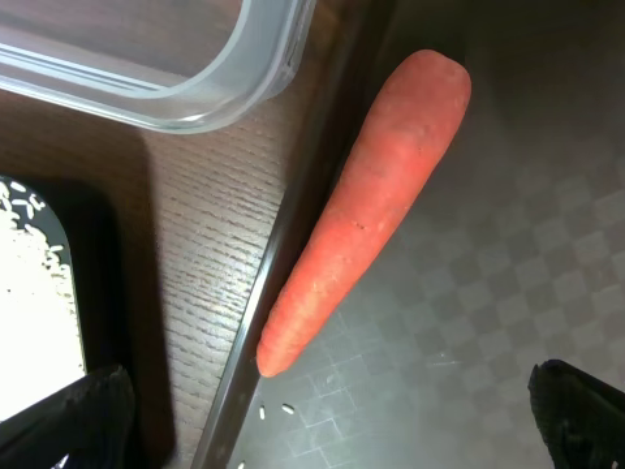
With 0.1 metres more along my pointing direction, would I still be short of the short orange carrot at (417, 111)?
No
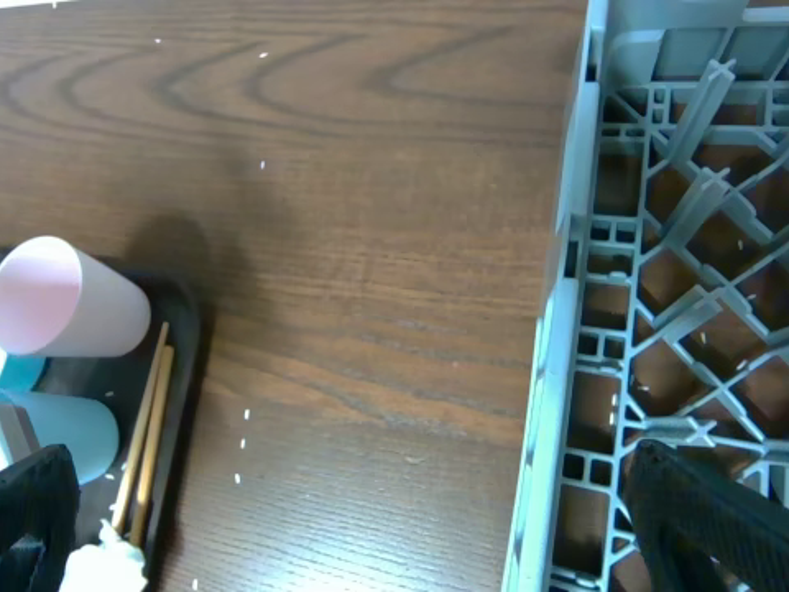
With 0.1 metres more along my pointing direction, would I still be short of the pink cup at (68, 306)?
Yes
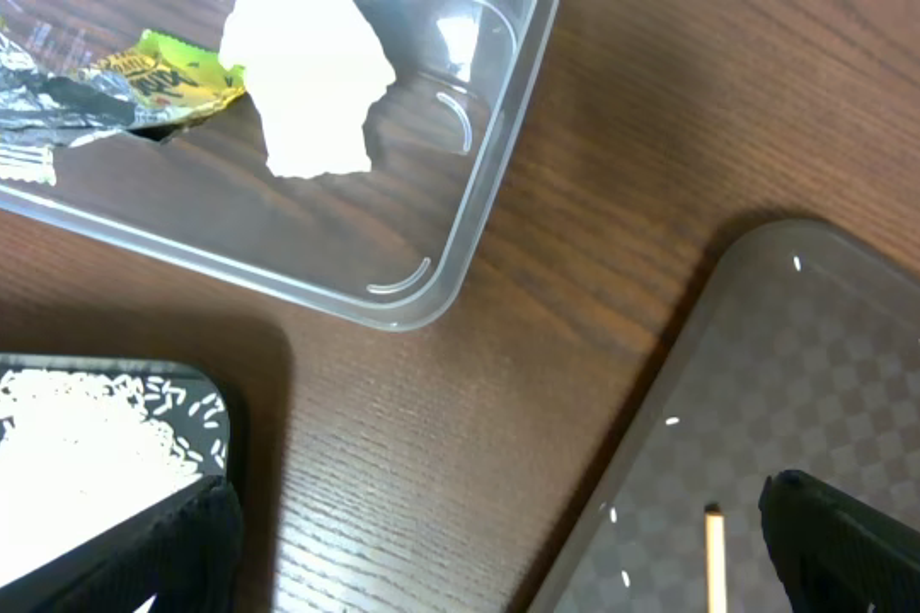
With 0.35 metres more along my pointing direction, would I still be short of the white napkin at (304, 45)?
No
